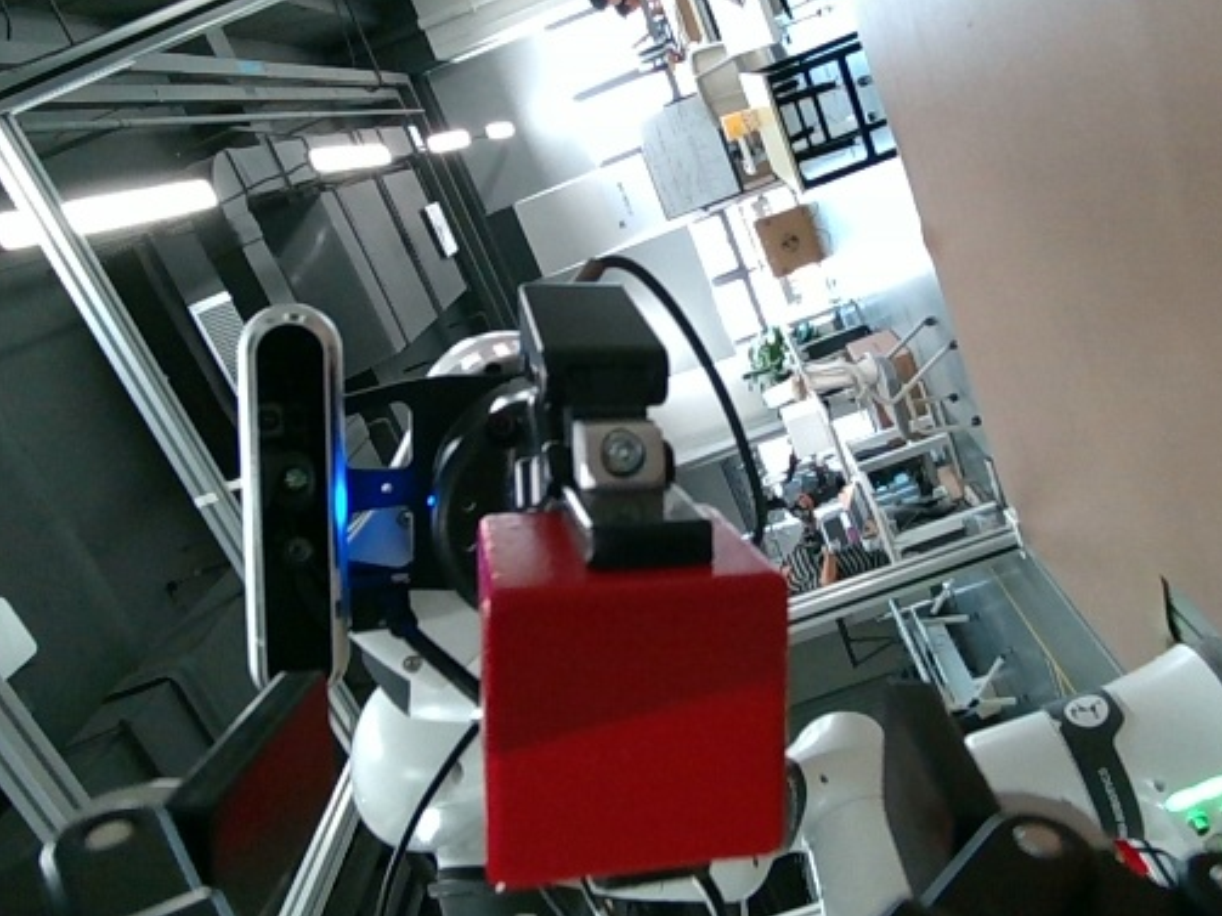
### What's the depth of the red block seen at [632, 681] in this frame?
[1] 73 millimeters [2] 146 millimeters
2

### Measure the width of the red block seen at [632, 681] from the image.
[1] 46 millimeters [2] 32 millimeters
1

